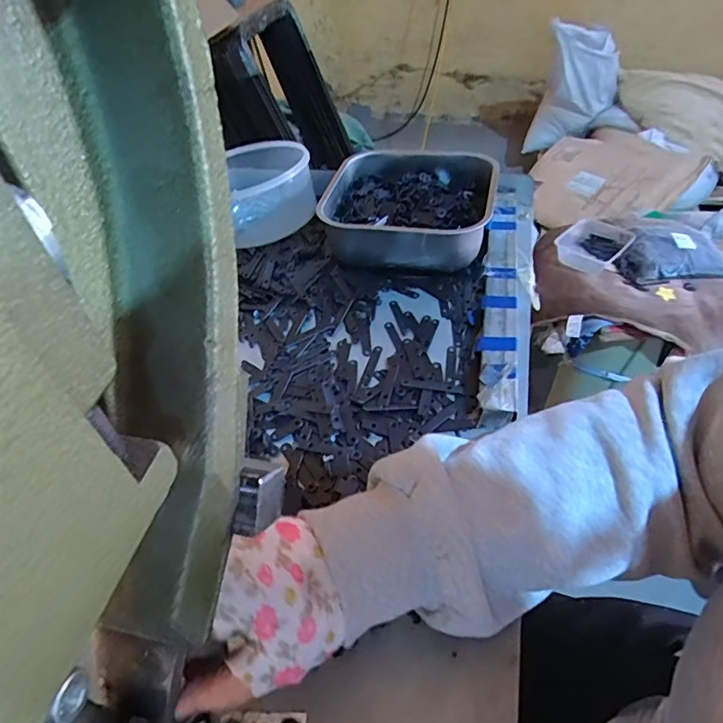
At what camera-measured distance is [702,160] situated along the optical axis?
1.74 metres

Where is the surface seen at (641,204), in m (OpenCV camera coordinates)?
(0.950, -0.534, 1.798)

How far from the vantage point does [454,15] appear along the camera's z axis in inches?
84.67

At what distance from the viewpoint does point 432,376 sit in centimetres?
45.9

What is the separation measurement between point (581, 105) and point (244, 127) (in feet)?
4.38

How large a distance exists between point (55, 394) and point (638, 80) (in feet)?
7.65

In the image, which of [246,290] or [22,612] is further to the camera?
[246,290]

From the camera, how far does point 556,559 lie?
11.08 inches

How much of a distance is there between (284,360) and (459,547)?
26.8 centimetres

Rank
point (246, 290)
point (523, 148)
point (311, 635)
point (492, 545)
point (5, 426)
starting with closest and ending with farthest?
point (5, 426)
point (311, 635)
point (492, 545)
point (246, 290)
point (523, 148)

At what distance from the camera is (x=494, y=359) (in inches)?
17.39

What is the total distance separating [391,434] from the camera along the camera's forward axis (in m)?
0.42

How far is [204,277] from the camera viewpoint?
0.15 meters

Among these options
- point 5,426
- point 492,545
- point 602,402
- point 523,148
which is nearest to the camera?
point 5,426

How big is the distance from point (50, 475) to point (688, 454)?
29.6 centimetres

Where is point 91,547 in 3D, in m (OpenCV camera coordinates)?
(-0.058, 0.040, 0.113)

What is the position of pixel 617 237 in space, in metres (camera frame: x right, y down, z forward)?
(0.516, -0.250, 1.071)

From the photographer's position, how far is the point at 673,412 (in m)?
0.29

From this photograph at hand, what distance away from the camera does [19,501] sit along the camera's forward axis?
9.3cm

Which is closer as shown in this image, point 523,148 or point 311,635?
point 311,635

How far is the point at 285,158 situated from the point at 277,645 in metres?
0.56

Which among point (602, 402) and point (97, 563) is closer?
point (97, 563)

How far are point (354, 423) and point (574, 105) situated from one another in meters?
2.13
